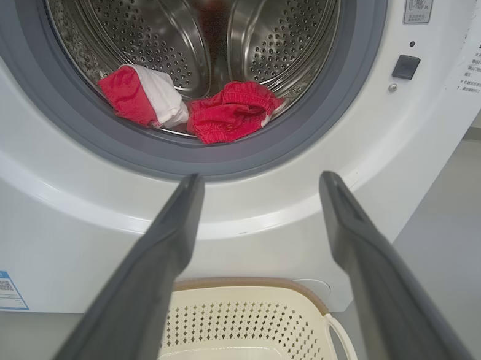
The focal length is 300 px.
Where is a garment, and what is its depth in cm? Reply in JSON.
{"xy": [228, 115], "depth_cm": 38.7}
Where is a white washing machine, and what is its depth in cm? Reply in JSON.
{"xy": [48, 178], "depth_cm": 32.3}
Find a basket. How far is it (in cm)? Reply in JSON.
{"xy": [248, 319], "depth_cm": 47.9}
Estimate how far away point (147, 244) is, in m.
0.076
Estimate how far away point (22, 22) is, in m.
0.241
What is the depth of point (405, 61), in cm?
29.1
